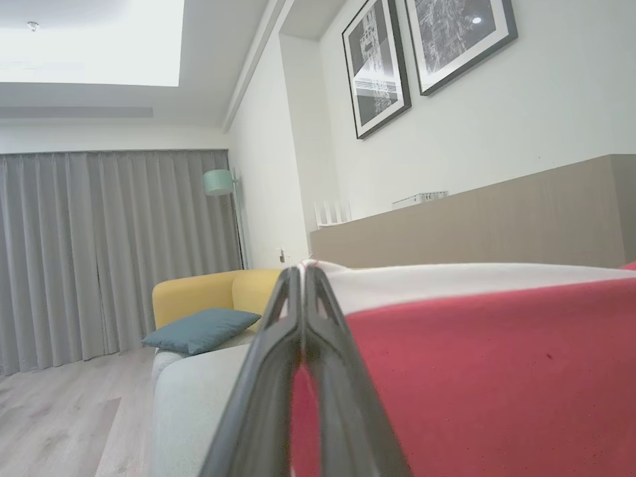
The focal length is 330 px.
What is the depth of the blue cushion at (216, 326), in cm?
169.0
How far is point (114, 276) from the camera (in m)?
3.330
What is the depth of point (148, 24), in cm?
213.9
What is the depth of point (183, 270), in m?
3.602
